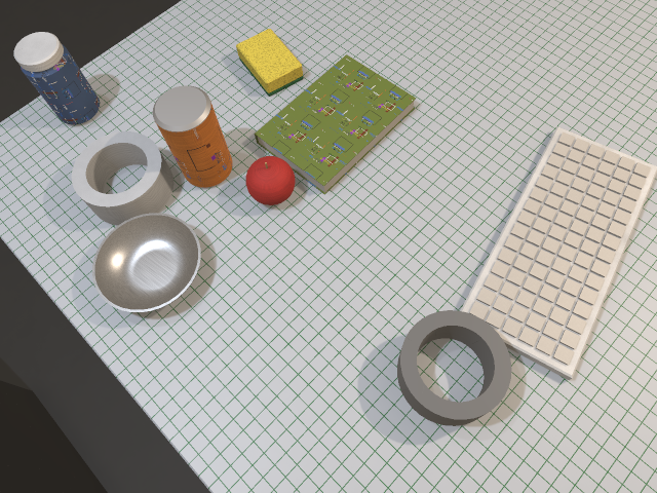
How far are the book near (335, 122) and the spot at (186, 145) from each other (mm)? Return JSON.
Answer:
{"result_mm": 201}
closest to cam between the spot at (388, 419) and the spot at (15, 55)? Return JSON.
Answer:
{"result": "spot at (388, 419)"}
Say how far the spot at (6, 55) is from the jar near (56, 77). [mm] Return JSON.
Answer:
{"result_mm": 1366}
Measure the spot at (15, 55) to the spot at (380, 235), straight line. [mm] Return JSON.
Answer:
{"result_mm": 497}
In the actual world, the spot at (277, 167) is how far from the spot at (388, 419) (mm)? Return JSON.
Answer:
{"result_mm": 310}
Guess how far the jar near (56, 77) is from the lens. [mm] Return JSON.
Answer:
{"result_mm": 649}
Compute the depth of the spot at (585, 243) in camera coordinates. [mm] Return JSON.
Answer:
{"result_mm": 593}
